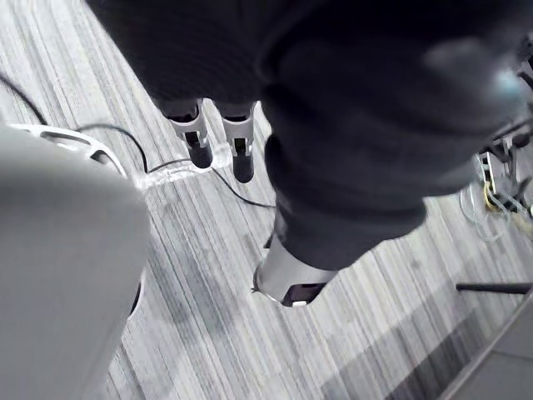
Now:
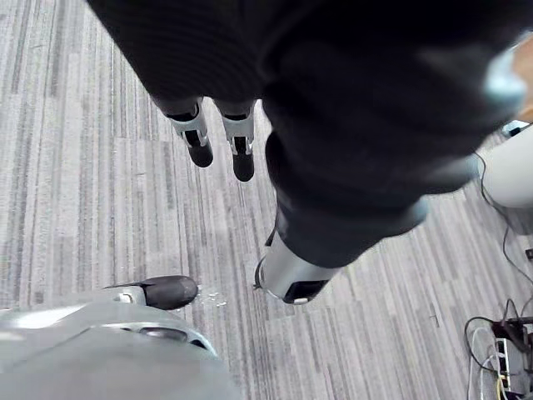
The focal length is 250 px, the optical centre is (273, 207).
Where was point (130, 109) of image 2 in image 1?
hidden
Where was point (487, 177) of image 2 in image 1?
hidden
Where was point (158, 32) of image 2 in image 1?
on the gripper
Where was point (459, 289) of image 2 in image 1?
hidden
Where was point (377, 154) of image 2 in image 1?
on the gripper
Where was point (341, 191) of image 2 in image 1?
on the gripper
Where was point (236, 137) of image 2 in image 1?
on the gripper
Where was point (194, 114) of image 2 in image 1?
on the gripper
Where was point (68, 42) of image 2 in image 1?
out of view
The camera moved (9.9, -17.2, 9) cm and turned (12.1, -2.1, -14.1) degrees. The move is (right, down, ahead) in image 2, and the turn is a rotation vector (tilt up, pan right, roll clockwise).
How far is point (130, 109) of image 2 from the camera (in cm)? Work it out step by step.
Same point in image 1: hidden, so can't triangulate
Depth ~ 64.2 cm
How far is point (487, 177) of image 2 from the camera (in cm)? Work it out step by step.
Same point in image 1: hidden, so can't triangulate
Depth ~ 130.9 cm
